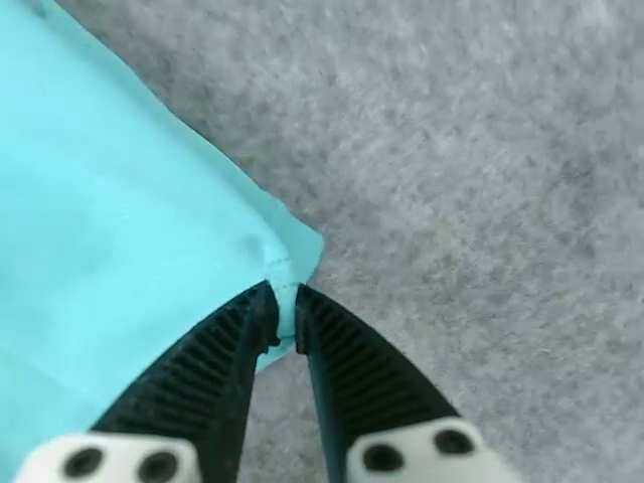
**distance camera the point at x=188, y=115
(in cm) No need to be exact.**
16 cm.

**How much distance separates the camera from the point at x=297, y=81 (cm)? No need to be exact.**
16 cm.

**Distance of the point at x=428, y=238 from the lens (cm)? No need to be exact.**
18 cm.

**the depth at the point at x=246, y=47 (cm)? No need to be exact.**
15 cm.

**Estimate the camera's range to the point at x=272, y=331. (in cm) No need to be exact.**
12 cm.

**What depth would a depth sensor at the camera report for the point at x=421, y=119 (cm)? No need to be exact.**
17 cm.

